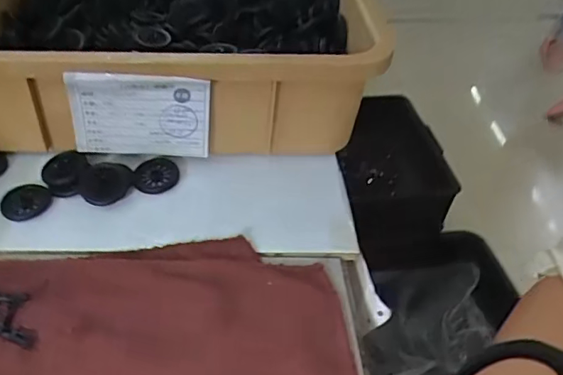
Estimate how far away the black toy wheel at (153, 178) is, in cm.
42.8
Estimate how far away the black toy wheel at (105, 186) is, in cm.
41.3
